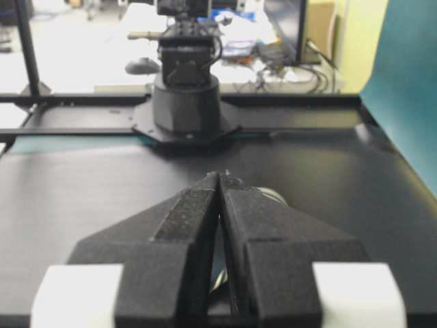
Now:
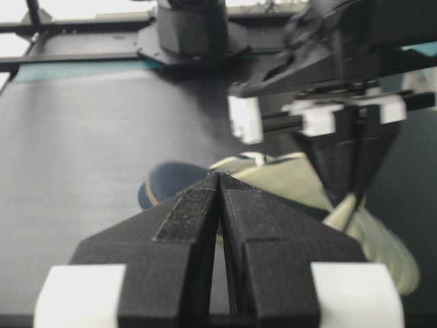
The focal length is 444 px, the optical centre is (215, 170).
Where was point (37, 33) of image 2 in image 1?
[35, 104]
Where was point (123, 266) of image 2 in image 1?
on the gripper
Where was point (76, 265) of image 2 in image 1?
on the gripper
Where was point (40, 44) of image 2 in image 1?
[38, 116]
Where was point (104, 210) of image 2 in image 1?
hidden
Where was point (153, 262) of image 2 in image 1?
on the gripper
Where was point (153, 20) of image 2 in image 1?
[149, 96]
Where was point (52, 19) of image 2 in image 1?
[51, 92]
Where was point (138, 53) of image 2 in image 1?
[133, 129]
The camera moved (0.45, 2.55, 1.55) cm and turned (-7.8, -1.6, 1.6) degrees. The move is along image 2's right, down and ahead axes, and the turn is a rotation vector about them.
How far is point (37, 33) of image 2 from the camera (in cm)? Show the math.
Match in image 1: (35, 104)
Lens distortion: small
Without the rotation = (35, 104) rotated by (7.8, 1.6, -1.6) degrees = (42, 47)
Shift in y = 47 − 33 = 14 px
Pixels from centre = 47 − 170 = -123 px
Depth = (focal length × move down − pixels from centre × move ahead) / shift = (444 × 2.55 − (-123) × 1.55) / 14 = (1132.2 − (-190.65)) / 14 = 1322.85 / 14 = 94.5 cm
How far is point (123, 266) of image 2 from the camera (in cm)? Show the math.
Match in image 1: it moves with the camera, so can't triangulate
Estimated depth ≈ 6.2 cm
